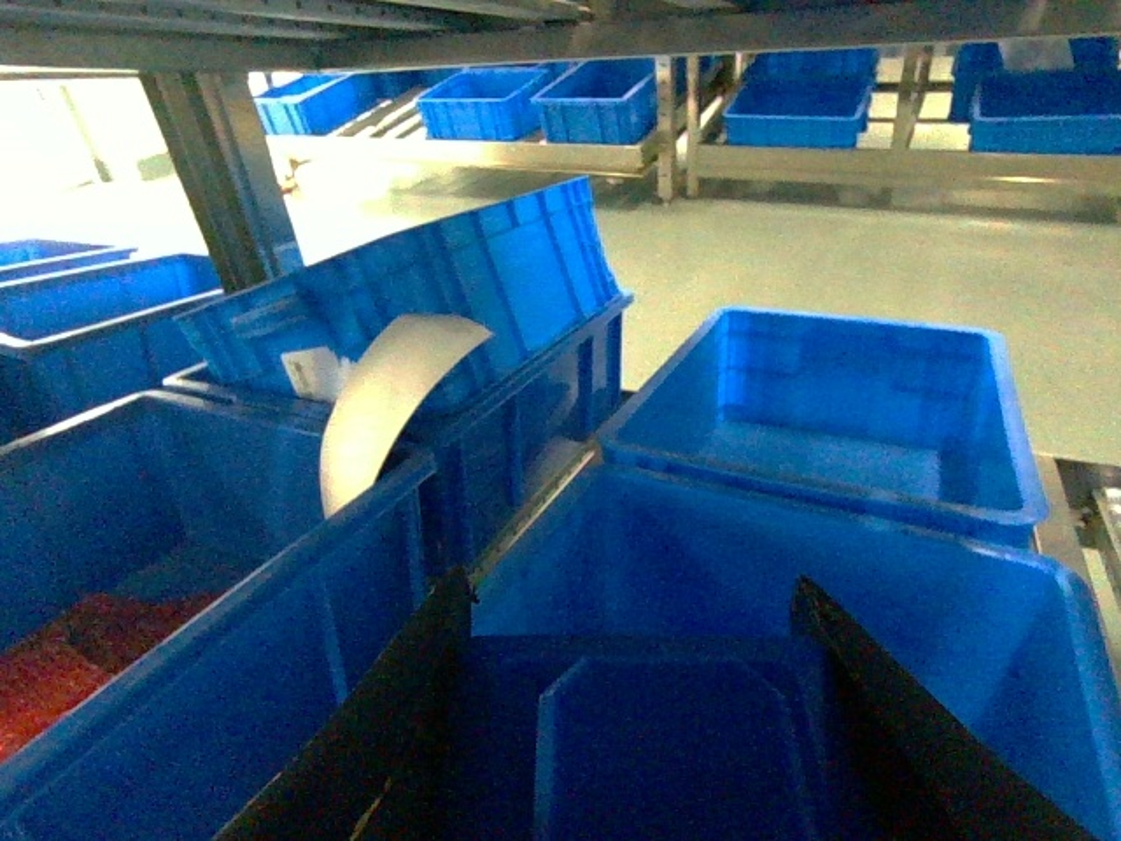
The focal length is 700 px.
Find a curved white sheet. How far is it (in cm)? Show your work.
Pixel: (386, 395)
Opposite edges: (321, 477), (447, 316)
Size in pixels = √((447 - 321)² + (477 - 316)²) = 204 px
Physical size ≈ 16.8 cm
Depth = focal length · physical size / size in pixels = 700 · 16.8 / 204 = 57.6 cm
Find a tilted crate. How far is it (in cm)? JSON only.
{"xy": [473, 281], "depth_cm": 67.4}
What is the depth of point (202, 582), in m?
0.69
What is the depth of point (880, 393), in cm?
84.8
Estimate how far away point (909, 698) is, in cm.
7.3
